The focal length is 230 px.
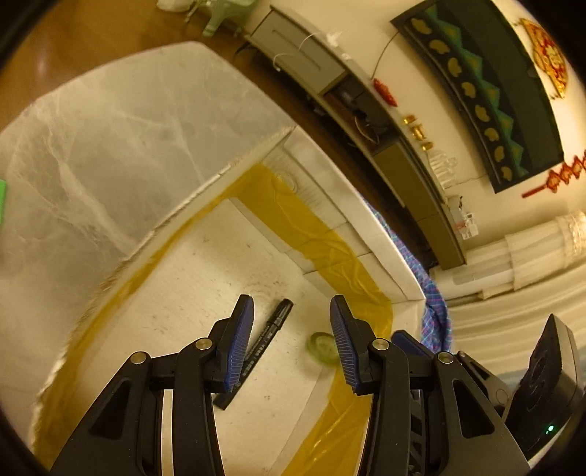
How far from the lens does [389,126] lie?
4.158 feet

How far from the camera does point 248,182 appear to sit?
0.647 ft

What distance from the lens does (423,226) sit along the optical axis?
55.36 inches

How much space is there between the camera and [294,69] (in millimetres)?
1036

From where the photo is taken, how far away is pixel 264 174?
187 mm

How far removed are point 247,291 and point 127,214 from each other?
139 mm

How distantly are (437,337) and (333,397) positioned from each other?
43.3cm

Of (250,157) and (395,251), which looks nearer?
(250,157)

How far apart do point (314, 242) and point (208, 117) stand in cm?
21.5

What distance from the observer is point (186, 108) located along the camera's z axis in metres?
0.235

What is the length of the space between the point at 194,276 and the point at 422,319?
22.9 cm

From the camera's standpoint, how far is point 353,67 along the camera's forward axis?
3.247ft

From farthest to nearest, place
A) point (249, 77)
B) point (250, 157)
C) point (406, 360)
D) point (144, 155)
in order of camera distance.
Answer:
1. point (249, 77)
2. point (144, 155)
3. point (250, 157)
4. point (406, 360)

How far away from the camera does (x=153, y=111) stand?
0.204 meters

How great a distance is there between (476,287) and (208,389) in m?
2.146

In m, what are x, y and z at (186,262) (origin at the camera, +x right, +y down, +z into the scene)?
(-0.093, 0.018, 0.188)

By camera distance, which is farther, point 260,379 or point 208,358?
point 260,379

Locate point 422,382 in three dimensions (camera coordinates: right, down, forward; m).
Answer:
(0.051, 0.053, 0.063)

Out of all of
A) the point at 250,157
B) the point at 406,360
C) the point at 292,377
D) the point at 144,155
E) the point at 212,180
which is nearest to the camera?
the point at 406,360

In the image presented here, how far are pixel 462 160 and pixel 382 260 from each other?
169.9 centimetres

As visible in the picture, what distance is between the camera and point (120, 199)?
0.536ft

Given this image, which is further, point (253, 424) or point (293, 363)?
point (293, 363)

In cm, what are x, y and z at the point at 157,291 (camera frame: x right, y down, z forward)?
(-11.1, 4.1, 16.3)
